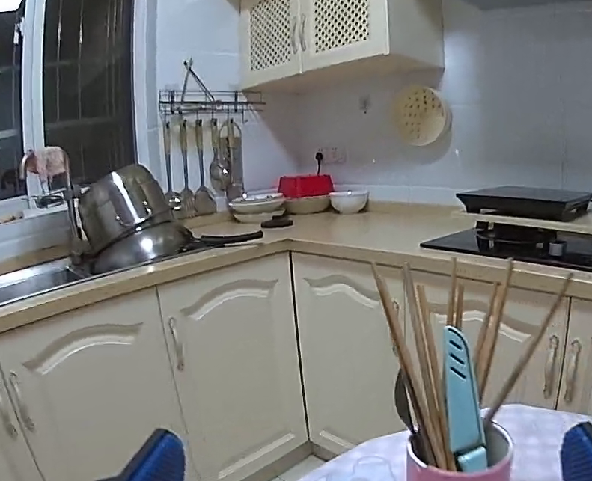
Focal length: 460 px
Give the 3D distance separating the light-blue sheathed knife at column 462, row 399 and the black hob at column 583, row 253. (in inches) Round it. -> My estimate is 30 inches.
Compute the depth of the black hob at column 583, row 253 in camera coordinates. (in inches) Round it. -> The black hob at column 583, row 253 sits about 35 inches away.
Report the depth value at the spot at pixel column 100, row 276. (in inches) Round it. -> Around 43 inches.
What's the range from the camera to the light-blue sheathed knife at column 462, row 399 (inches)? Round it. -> It's about 13 inches away.
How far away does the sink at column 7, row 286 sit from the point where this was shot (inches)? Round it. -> 46 inches or so.
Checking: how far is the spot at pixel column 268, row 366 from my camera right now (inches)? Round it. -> Its depth is about 54 inches.
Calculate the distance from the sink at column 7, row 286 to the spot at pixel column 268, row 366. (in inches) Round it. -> Around 33 inches, point to point.
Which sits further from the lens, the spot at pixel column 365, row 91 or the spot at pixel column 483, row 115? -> The spot at pixel column 365, row 91 is farther.
